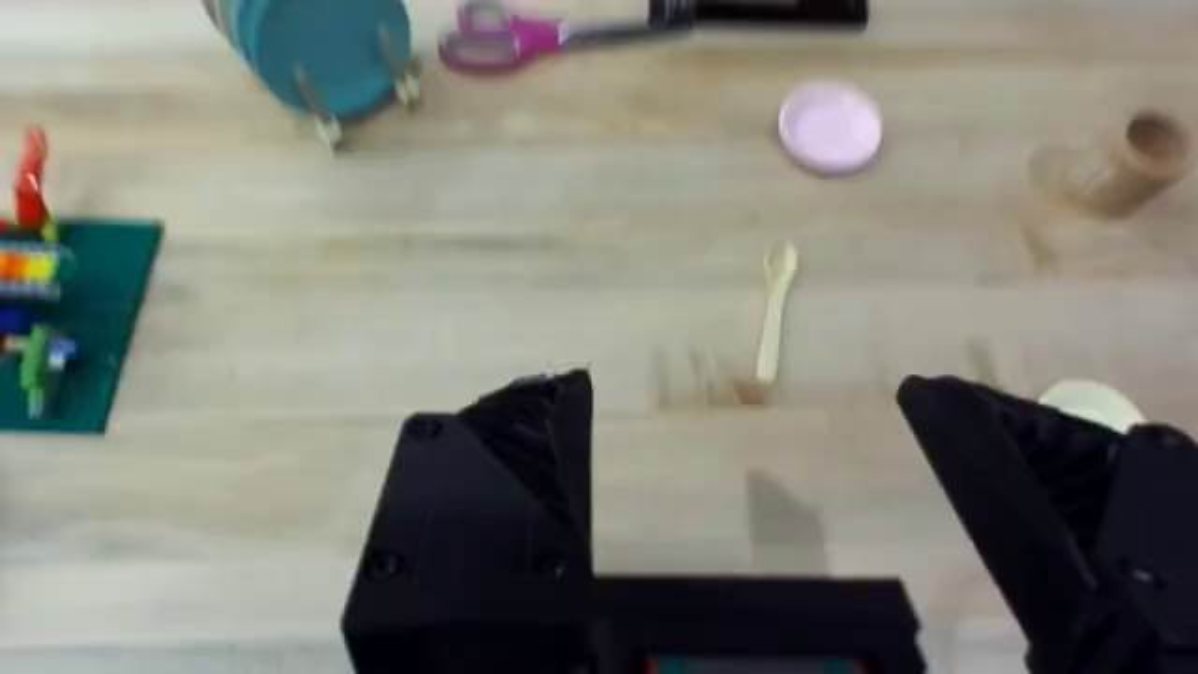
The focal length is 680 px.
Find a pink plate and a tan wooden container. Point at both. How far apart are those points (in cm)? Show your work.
Pink plate: pixel (830, 128), depth ≈ 53.2 cm
Tan wooden container: pixel (1129, 160), depth ≈ 46.6 cm
Difference across the image ≈ 18.7 cm
Depth difference = 53.2 − 46.6 = 6.6 cm
Straight-line distance = √(difference across the image² + depth difference²) = √(18.7² + 6.6²) = 19.8 cm
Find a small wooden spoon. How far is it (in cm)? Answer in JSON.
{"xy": [775, 313], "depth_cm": 48.0}
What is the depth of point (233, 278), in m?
0.49
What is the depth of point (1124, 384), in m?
0.47
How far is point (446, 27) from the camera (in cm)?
57.1
